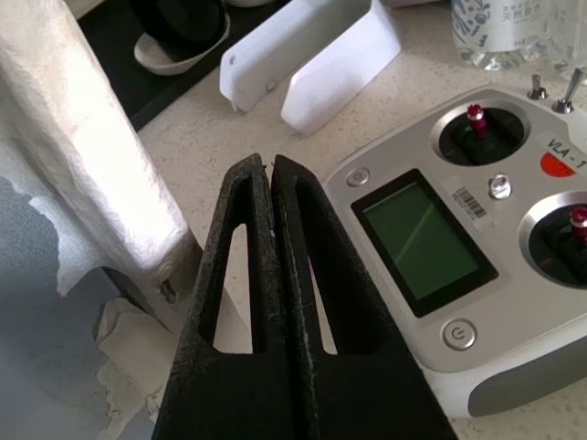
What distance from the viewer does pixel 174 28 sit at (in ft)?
1.81

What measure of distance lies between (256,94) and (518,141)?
0.794 ft

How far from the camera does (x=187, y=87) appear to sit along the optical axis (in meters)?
0.56

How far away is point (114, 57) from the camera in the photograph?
2.065 feet

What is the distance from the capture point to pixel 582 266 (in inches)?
11.58

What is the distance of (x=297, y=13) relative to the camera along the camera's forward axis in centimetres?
51.1

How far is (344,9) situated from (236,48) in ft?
0.36

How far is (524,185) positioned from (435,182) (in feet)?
0.15

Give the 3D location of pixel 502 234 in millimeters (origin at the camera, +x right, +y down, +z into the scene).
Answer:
(102, 7, 310)

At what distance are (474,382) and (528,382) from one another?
26mm

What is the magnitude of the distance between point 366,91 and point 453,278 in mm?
234

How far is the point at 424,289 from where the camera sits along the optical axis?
30.9 centimetres

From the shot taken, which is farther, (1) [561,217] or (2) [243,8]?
(2) [243,8]

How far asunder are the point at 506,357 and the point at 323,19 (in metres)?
0.35

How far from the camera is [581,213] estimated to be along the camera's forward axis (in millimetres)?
301

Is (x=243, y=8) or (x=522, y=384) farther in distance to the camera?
(x=243, y=8)

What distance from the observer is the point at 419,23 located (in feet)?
1.76

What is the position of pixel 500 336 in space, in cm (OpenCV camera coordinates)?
(9.2, 5.2, 28.4)

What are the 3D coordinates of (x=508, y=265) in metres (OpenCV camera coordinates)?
(0.101, 0.021, 0.300)

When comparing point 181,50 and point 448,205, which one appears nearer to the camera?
point 448,205

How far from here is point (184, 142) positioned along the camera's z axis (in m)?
0.51
